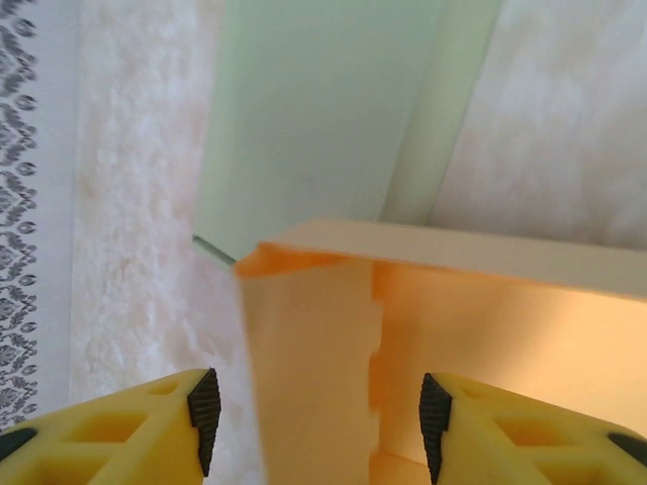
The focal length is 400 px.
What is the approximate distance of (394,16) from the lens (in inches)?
4.91

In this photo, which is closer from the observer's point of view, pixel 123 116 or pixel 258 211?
pixel 258 211

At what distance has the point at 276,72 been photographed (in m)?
0.158

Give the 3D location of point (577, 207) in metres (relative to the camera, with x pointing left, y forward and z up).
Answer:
(-0.090, 0.135, 0.013)

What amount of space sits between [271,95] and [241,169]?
0.117 feet

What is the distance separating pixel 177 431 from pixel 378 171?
101 millimetres

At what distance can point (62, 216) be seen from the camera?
406mm

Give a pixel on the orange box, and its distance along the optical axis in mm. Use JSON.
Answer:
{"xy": [485, 333], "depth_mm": 151}

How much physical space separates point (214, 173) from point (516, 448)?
16.8 centimetres

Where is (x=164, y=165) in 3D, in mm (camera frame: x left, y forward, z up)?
(113, 293, 60)

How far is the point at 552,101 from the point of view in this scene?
13.6 centimetres

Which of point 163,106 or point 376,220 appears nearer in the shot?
point 376,220

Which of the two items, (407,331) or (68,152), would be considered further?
(68,152)

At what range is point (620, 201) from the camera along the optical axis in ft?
0.420

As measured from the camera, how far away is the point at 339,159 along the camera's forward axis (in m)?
0.146

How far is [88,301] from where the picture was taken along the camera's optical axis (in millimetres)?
420

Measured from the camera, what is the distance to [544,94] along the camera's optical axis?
13.7 centimetres

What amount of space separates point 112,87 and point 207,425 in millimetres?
326
